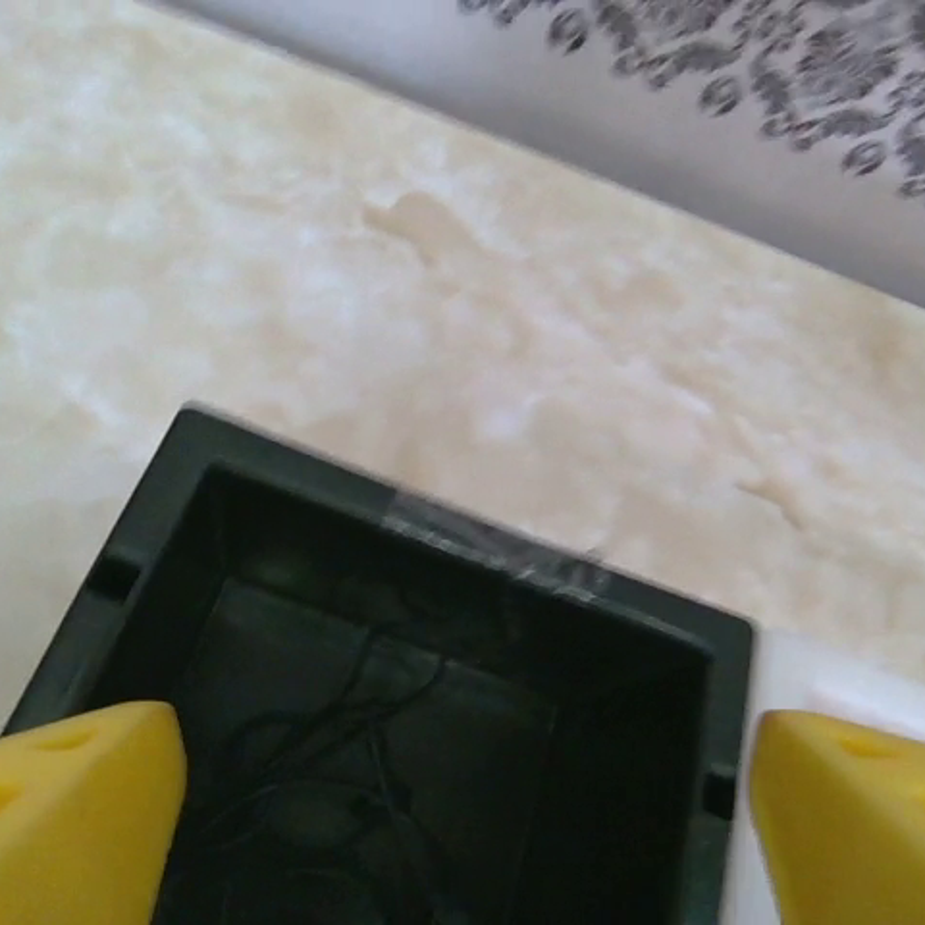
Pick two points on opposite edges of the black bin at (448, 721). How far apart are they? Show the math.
Physical size: about 11.8 cm
Edges: (64, 622), (722, 875)
Apparent size = sqrt((722 - 64)^2 + (875 - 622)^2) = 705 px
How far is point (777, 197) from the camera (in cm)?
30.2
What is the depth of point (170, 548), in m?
0.131
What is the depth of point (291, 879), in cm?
17.9
